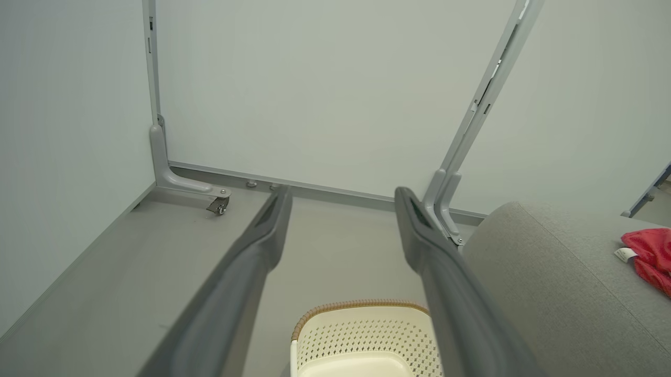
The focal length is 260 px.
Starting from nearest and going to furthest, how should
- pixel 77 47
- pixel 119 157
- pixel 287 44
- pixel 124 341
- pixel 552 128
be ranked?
pixel 77 47, pixel 124 341, pixel 119 157, pixel 287 44, pixel 552 128

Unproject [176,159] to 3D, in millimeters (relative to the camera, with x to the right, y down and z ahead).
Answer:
(-523, -72, 834)

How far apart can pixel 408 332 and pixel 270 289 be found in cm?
32.7

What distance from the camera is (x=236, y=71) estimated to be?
71.8 cm

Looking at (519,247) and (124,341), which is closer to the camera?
(124,341)

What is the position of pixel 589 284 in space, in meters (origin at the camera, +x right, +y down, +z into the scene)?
(0.436, 0.178, 0.419)

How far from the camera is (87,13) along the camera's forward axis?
0.387m

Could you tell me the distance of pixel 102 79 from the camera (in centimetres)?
45.7

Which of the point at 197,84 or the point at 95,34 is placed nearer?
the point at 95,34

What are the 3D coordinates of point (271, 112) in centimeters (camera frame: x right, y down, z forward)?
(-19.8, -21.1, 78.7)

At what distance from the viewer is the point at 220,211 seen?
0.776 m

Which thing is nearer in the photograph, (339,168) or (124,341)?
(124,341)

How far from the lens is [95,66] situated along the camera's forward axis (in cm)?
43.2

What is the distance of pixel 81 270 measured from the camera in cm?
54.6

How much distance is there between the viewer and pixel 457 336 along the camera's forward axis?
0.184ft

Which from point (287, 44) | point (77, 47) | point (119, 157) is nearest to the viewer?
point (77, 47)

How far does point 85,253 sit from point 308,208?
60.5cm

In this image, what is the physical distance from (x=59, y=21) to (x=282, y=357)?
0.679 metres

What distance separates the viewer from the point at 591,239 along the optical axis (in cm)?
48.7

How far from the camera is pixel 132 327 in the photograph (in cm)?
48.1

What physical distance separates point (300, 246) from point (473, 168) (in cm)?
68.6

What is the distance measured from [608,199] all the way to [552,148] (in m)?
0.468

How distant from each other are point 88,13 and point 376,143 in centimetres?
73.8
